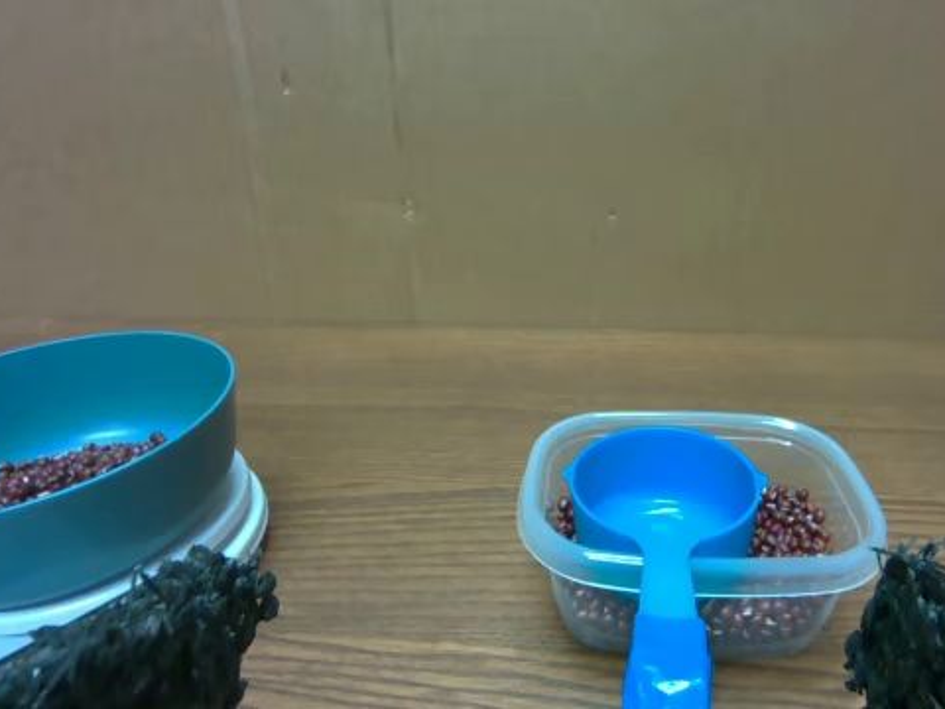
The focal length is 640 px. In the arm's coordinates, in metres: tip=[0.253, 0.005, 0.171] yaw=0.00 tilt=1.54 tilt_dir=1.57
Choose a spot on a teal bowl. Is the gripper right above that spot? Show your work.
Teal bowl: at (42, 400)
Spot straight below the gripper: below the image
Gap right in the image ~ -0.301 m
Gap up in the image ~ 0.238 m
Image right, in the arm's axes = (cos(yaw), sin(yaw)) = (cos(0.00), sin(0.00)) = (1.000, 0.000)
Image up, in the arm's axes = (-sin(yaw), cos(yaw)) = (0.000, 1.000)
Move = gap right * image right + gap up * image up = -0.301 * (1.000, 0.000) + 0.238 * (0.000, 1.000) = (-0.301, 0.238) m
Target = tip + move = (0.253, 0.005) + (-0.301, 0.238) = (-0.048, 0.243) m
Distance to move = sqrt((-0.301)**2 + 0.238**2) = 0.384 m
Lined up (within 0.02 m)? 0.384 >= 0.02, so no
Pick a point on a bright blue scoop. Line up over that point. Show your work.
Bright blue scoop: at (666, 485)
Spot straight below the gripper: below the image
Gap right in the image ~ 0.052 m
Gap up in the image ~ 0.204 m
Image right, in the arm's axes = (cos(yaw), sin(yaw)) = (cos(0.00), sin(0.00)) = (1.000, 0.000)
Image up, in the arm's axes = (-sin(yaw), cos(yaw)) = (0.000, 1.000)
Move = gap right * image right + gap up * image up = 0.052 * (1.000, 0.000) + 0.204 * (0.000, 1.000) = (0.052, 0.204) m
Target = tip + move = (0.253, 0.005) + (0.052, 0.204) = (0.305, 0.209) m
Distance to move = sqrt(0.052**2 + 0.204**2) = 0.211 m
Already lined up (within 0.02 m)? 0.211 >= 0.02, so no
